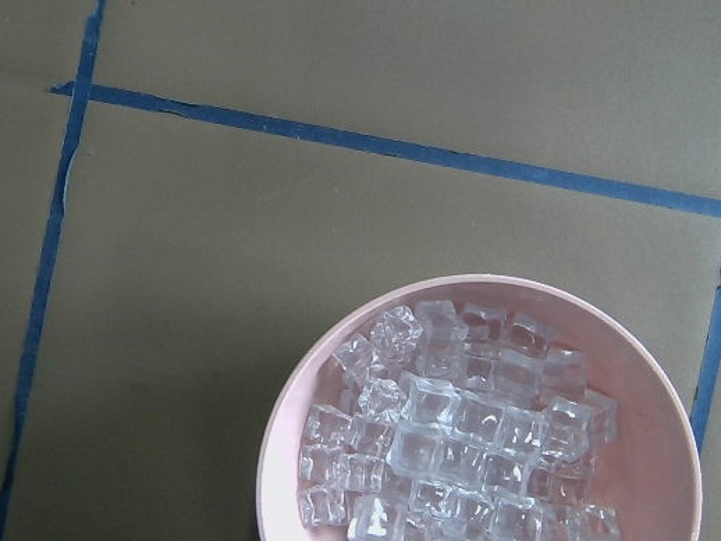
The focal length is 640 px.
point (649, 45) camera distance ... 38 cm
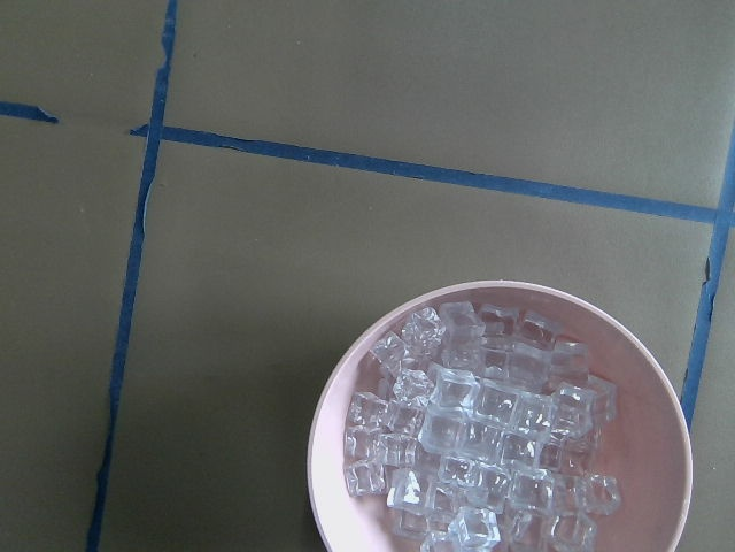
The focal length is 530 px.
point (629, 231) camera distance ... 37 cm
